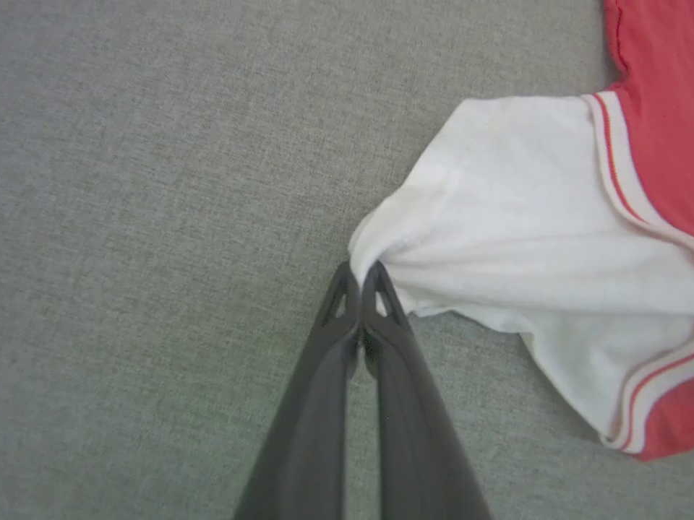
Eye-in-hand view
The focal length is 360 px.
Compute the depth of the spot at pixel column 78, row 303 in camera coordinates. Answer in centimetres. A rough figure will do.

12 centimetres

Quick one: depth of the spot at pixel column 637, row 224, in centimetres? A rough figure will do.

14 centimetres

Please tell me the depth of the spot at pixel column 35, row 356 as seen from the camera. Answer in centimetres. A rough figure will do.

11 centimetres

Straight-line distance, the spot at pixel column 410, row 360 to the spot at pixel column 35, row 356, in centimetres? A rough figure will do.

12 centimetres

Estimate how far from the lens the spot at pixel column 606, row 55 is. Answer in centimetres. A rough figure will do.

17 centimetres

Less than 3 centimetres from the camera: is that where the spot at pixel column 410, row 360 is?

Nope

